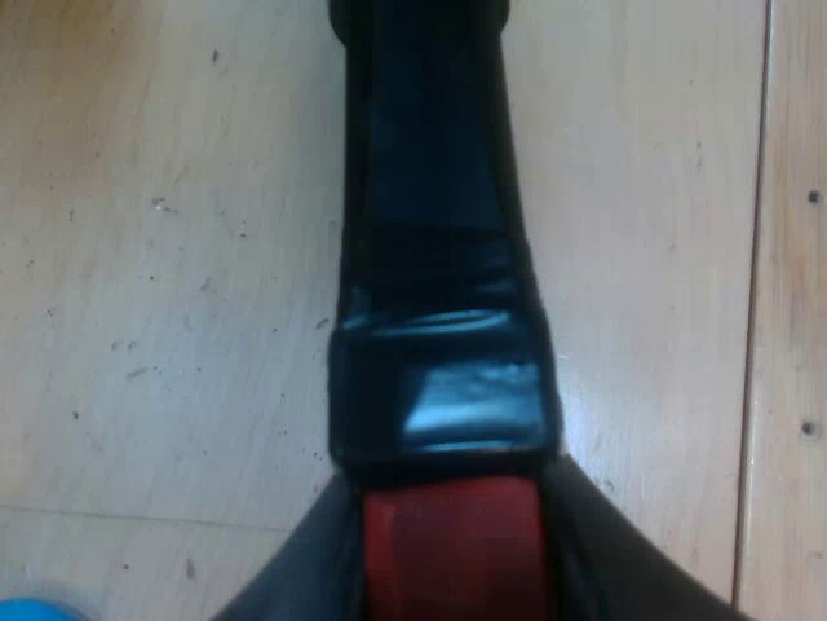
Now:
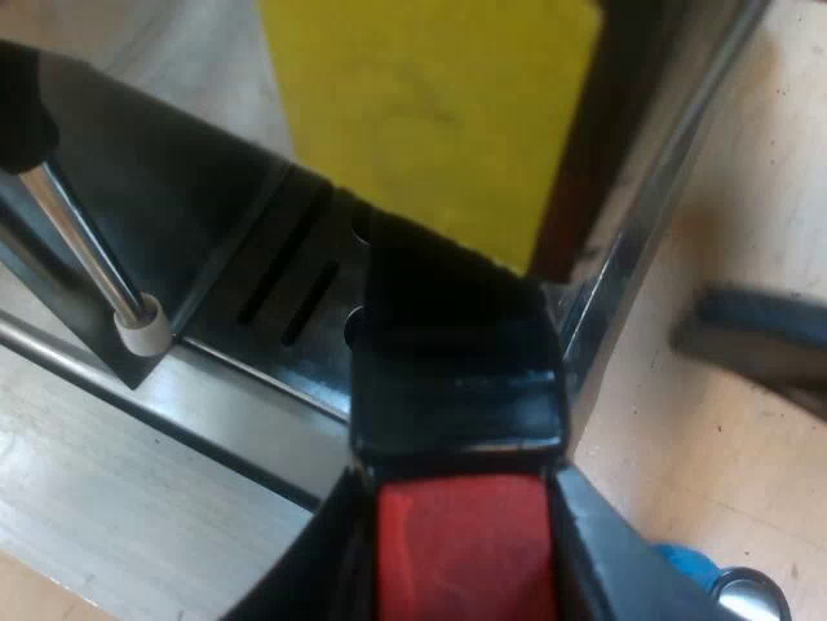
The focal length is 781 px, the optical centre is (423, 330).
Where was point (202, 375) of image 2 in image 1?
out of view
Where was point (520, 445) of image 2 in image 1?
moved
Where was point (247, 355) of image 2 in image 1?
out of view
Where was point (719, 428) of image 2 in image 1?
[70, 420]
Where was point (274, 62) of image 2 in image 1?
out of view
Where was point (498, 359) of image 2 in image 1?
moved
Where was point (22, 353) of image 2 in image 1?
out of view
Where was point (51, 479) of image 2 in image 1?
out of view
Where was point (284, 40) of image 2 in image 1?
out of view
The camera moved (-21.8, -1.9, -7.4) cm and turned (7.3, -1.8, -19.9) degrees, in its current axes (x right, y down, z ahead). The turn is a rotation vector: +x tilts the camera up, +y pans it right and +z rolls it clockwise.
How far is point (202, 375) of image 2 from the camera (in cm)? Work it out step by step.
In image 1: out of view, so can't triangulate
Depth ≈ 24.8 cm
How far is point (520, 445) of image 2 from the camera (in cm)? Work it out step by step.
In image 1: it moved, so can't triangulate
Depth ≈ 9.1 cm
